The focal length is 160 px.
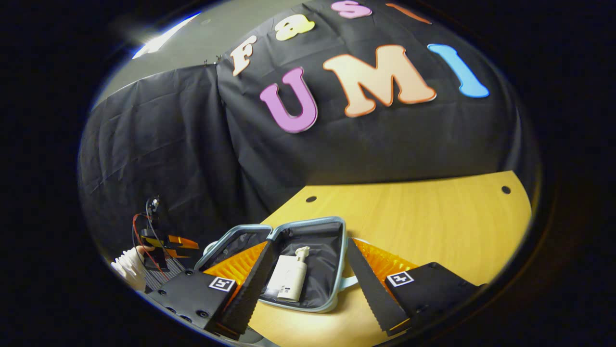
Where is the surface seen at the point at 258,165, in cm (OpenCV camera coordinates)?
(-32.7, -9.1, 96.9)

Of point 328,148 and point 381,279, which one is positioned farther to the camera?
point 328,148

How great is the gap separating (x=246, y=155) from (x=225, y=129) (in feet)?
0.86

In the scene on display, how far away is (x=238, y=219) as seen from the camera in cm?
98.2

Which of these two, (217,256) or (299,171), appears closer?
(217,256)

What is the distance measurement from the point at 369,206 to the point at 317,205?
0.23 m

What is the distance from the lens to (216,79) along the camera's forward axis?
2.522 feet

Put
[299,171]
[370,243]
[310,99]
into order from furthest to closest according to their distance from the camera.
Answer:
[299,171] > [310,99] > [370,243]

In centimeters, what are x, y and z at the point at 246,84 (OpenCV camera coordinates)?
(-37.0, -63.0, 70.6)

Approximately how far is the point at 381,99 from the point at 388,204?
0.44m

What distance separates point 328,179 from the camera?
776mm

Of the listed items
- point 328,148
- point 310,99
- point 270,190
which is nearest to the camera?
point 310,99

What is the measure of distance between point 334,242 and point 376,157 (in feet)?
1.35

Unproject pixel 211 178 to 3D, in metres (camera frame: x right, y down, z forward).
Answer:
(-0.637, 0.006, 0.879)

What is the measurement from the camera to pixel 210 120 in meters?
0.82

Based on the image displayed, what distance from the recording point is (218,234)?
2.880 ft

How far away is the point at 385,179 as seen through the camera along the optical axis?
24.38 inches

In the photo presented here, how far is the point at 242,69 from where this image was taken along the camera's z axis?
0.66 metres

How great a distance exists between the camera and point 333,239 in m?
0.41

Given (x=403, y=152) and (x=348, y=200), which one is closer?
(x=403, y=152)

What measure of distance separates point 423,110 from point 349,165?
419mm

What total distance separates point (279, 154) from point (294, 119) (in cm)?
25.3

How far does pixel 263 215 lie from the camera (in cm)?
106.6
